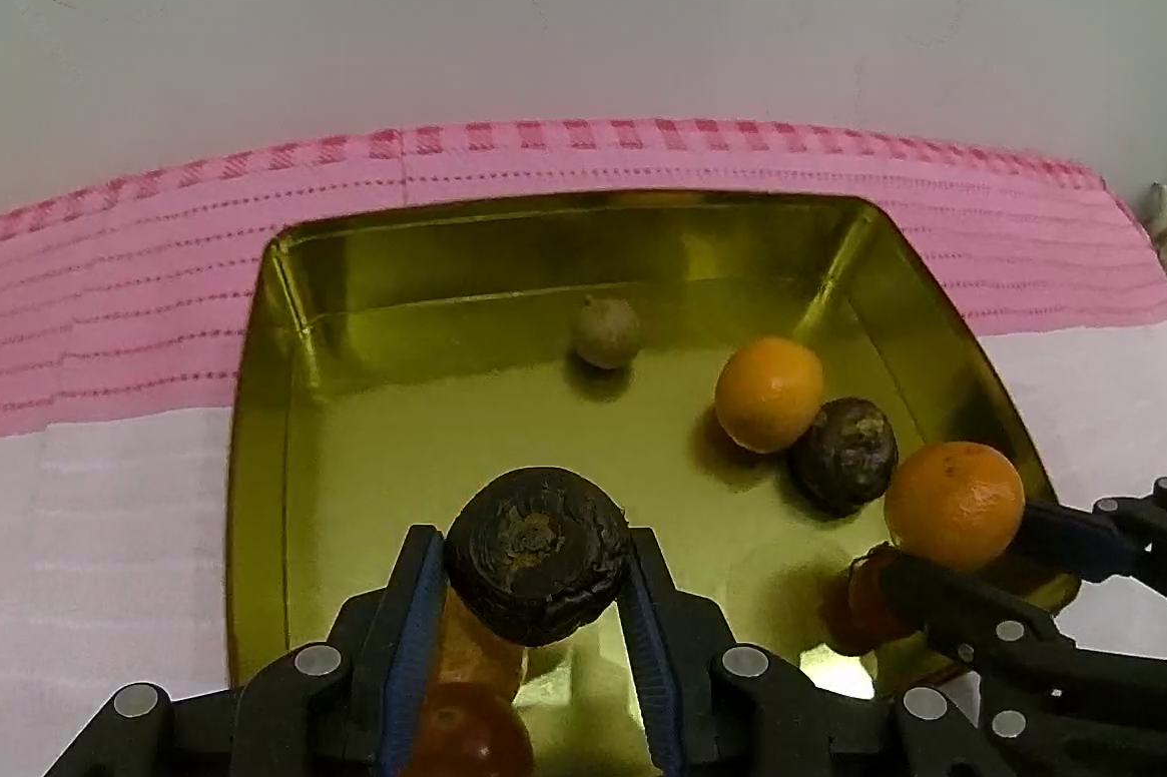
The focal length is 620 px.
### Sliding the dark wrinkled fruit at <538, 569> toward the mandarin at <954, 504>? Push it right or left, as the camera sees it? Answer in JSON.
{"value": "right"}

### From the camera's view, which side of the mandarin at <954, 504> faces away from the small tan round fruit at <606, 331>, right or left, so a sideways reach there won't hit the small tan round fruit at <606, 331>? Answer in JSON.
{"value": "right"}

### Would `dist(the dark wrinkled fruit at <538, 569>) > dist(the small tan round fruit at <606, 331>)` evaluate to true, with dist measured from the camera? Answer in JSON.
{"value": "no"}

